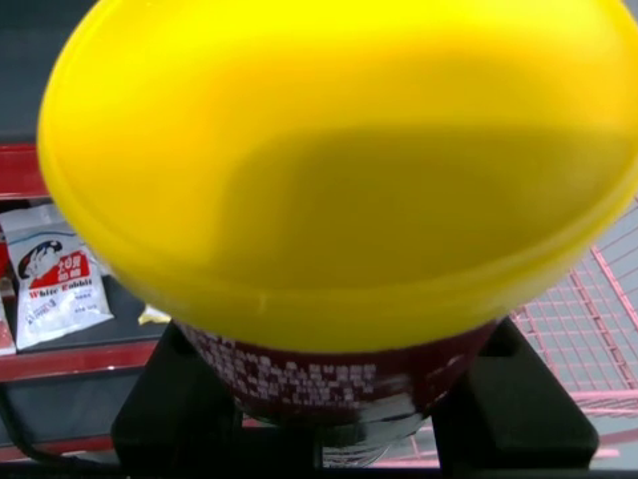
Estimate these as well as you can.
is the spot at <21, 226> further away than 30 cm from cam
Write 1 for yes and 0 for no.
1
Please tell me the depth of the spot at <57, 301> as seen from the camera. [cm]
I'd estimate 62.4 cm.
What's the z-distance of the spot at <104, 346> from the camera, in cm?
62.7 cm from the camera.
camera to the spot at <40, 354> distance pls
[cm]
Roughly 61.3 cm from the viewpoint.
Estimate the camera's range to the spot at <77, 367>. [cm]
It's about 63.8 cm away.
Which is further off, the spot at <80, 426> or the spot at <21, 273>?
The spot at <80, 426>.
